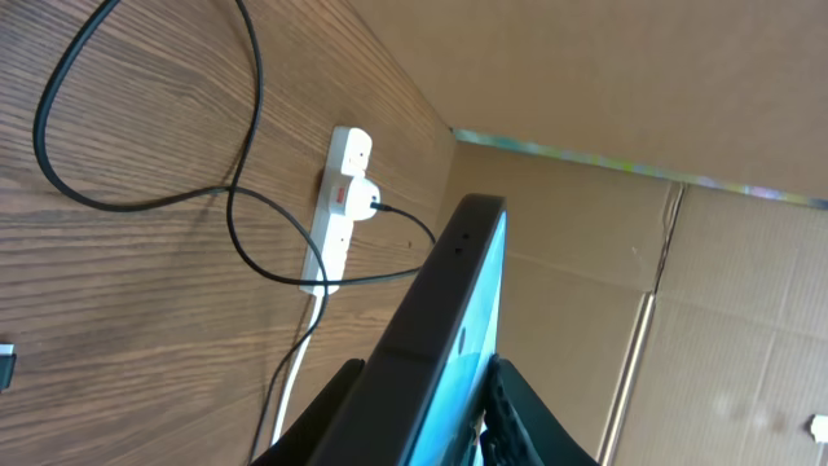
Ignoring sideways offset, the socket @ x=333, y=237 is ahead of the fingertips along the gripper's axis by 38cm.
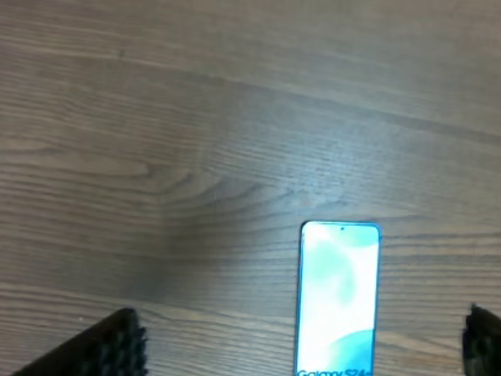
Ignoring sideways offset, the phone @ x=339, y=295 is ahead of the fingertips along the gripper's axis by 22cm.
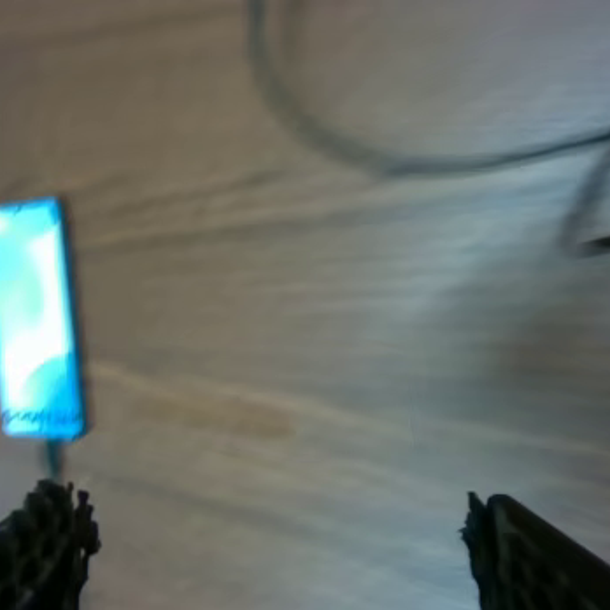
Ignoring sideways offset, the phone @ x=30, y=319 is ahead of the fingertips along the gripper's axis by 27cm.
